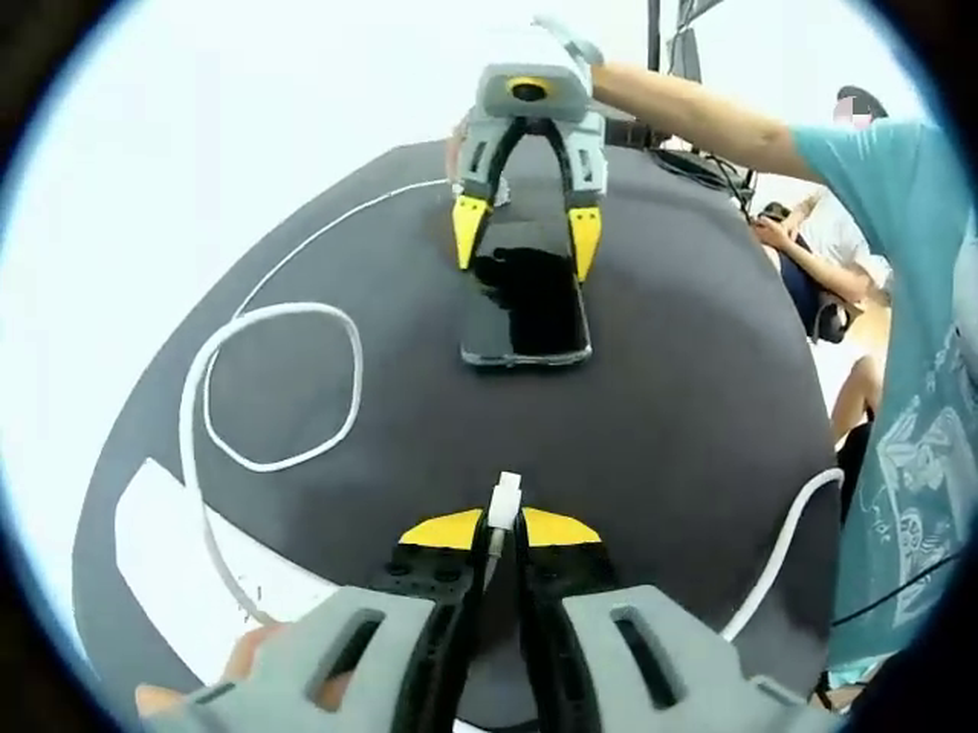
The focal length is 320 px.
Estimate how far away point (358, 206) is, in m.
0.370
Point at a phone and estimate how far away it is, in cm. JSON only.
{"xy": [524, 319], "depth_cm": 19.7}
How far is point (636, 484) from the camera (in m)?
0.136
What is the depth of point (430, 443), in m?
0.160
